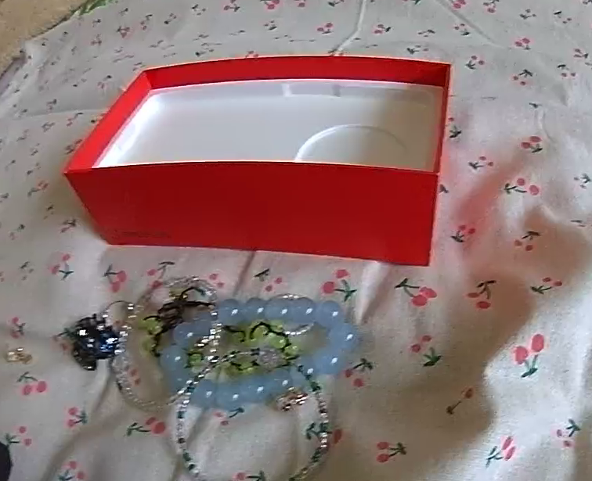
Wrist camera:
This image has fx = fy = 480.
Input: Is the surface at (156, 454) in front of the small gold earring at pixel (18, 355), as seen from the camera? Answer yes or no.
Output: Yes.
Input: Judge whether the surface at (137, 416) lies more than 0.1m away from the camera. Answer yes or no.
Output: Yes.
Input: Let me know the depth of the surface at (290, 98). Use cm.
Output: 26.1cm.
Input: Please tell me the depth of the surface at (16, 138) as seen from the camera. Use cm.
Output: 38.7cm.
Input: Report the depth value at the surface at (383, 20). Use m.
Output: 0.374m.
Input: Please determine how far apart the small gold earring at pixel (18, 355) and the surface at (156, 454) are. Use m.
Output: 0.108m.
